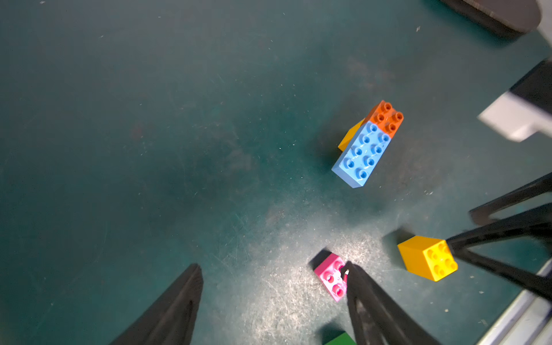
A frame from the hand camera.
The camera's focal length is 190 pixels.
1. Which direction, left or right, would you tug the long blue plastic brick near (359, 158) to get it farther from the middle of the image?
right
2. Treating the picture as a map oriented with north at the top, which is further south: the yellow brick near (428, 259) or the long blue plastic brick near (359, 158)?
the yellow brick
